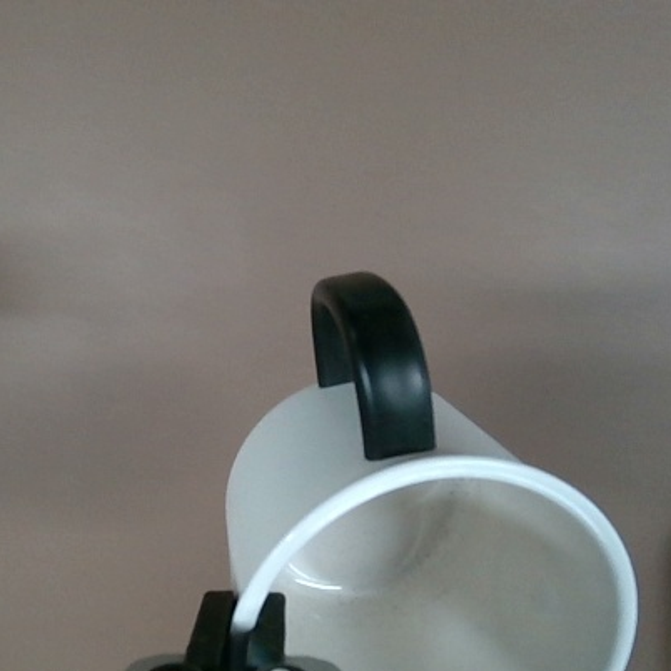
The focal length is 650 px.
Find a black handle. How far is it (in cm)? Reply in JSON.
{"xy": [368, 343], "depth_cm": 13.5}
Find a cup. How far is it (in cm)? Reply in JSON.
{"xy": [434, 563], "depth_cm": 22.5}
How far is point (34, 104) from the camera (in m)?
0.413
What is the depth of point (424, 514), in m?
0.226
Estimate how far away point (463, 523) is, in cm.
21.9
